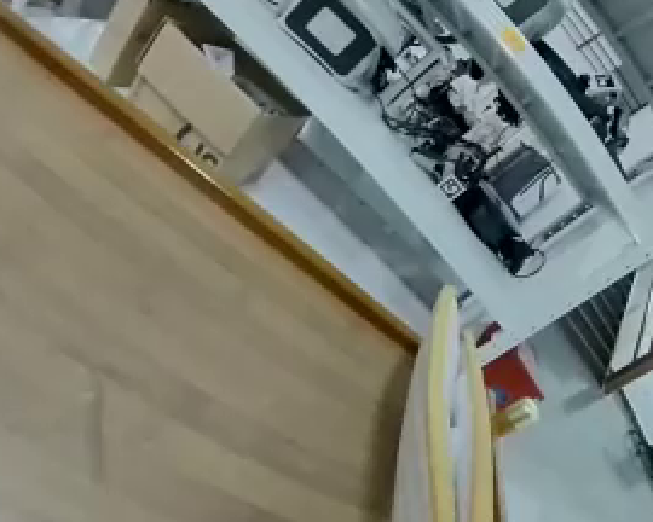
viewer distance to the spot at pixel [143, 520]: 12 cm
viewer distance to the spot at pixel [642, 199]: 95 cm
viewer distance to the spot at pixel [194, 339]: 19 cm
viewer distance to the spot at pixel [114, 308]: 18 cm
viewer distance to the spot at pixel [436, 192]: 108 cm
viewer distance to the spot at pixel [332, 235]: 146 cm
